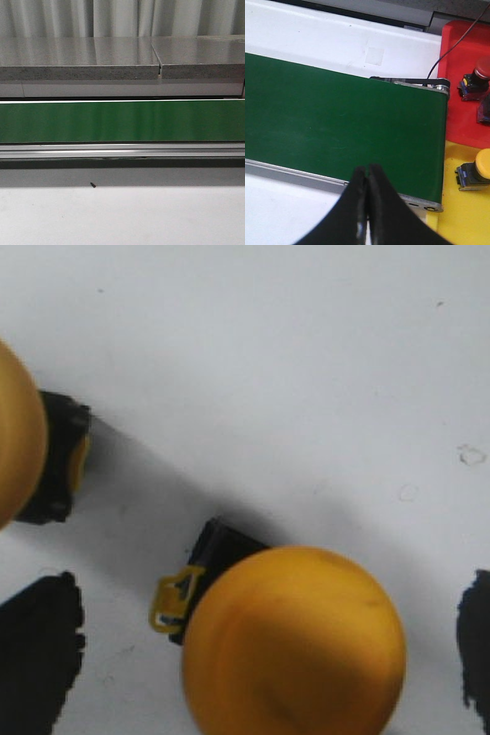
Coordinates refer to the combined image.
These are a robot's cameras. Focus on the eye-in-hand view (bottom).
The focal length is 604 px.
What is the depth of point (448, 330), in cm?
18.7
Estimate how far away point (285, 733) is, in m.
0.100
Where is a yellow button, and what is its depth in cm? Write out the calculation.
Location: (295, 660)
Edges: (182, 662), (405, 662)
Apparent size = 405 - 182 = 223 px
Physical size ~ 3.8 cm
Depth = focal length * physical size / apparent size = 604 * 3.8 / 223 = 10.3 cm
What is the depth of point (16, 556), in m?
0.163
